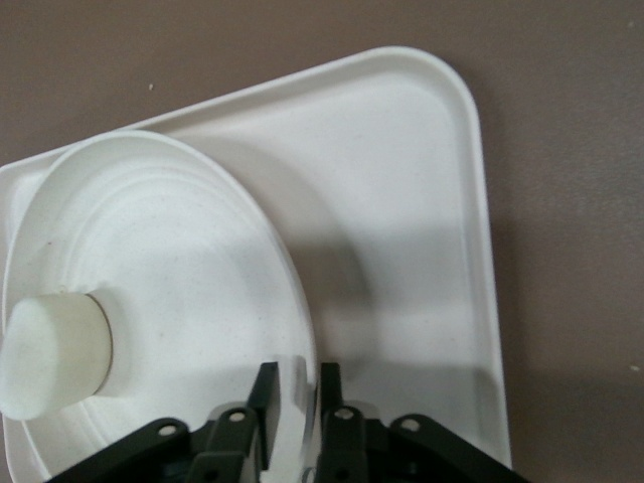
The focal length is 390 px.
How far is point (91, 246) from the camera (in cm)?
21.2
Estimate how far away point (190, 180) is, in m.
0.18
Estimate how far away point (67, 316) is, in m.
0.20
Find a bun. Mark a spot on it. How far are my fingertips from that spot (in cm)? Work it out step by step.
Where the fingertips would meet: at (298, 384), depth ≈ 16.4 cm
Bun: at (50, 352), depth ≈ 18.9 cm
Forward = object depth − fingertip depth = 18.9 − 16.4 = 2.5 cm
Right of the fingertips ≈ -12.3 cm
Down from the fingertips ≈ -0.6 cm
Distance = √(forward² + right² + down²) = √(2.5² + (-12.3)² + (-0.6)²) = 12.6 cm
